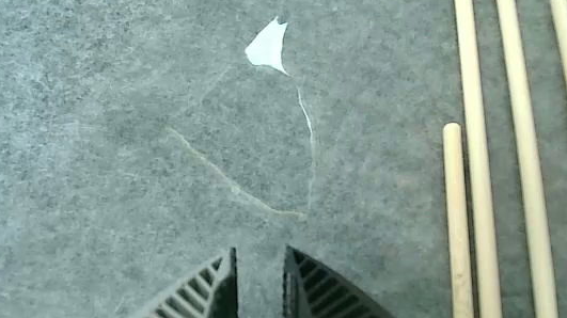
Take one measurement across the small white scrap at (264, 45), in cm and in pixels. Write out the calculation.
Actual span: about 1.3 cm
Edges: (248, 45), (282, 45)
Span in pixels = 282 - 248 = 34 px
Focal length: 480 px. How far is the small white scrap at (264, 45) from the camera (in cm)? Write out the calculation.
Depth = focal length * actual span / span in pixels = 480 * 1.3 / 34 = 18.4 cm
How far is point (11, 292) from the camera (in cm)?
15.6
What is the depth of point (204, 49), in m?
0.179
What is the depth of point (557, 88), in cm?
16.9
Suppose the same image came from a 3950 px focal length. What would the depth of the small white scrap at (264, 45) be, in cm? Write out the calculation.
Depth = focal length * actual span / span in pixels = 3950 * 1.3 / 34 = 151.0 cm
